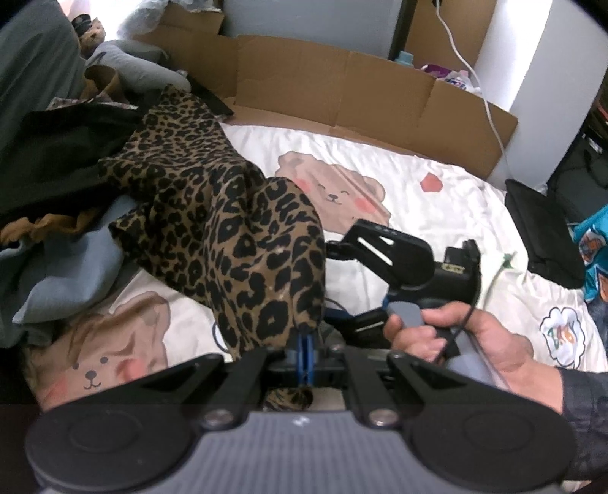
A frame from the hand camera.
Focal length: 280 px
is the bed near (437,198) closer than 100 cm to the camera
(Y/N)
Y

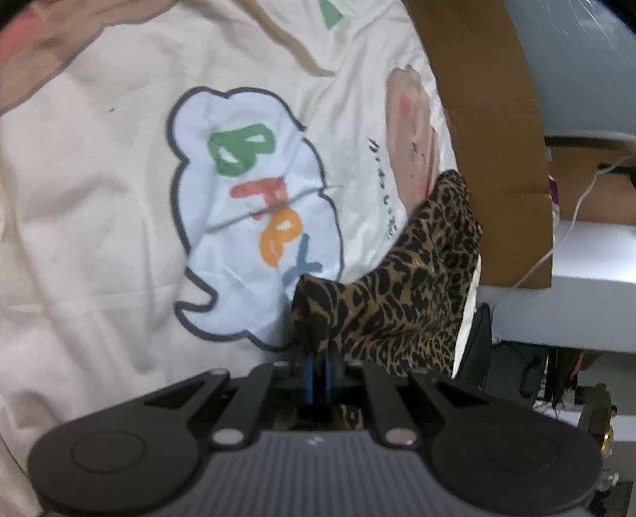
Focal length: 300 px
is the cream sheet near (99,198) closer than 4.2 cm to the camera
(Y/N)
N

